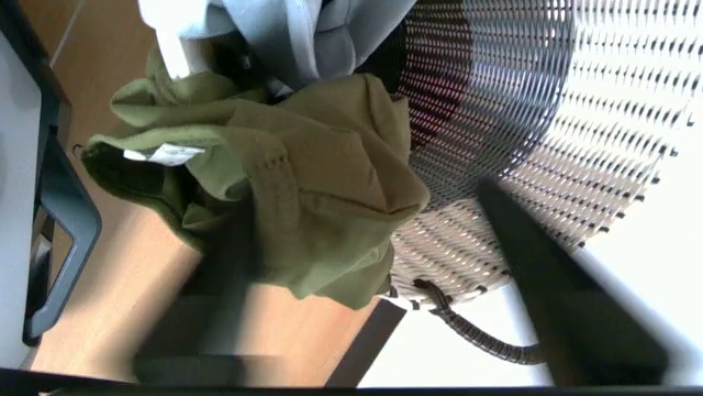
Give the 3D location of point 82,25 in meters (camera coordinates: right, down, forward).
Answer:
(-0.341, -0.218, 0.444)

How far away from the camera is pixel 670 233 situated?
552 mm

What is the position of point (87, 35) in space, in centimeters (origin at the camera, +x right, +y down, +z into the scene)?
(-33.9, -20.8, 44.9)

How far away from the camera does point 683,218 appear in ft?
1.787

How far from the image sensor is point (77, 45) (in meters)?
0.449

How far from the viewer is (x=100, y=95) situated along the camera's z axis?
0.481 meters

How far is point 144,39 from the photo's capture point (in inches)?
18.73

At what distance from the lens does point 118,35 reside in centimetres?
46.2

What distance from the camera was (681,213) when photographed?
21.51 inches

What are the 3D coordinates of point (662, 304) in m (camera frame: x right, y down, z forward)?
(0.462, 0.157, 0.533)

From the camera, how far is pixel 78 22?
441mm

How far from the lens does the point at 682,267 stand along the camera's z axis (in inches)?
20.99
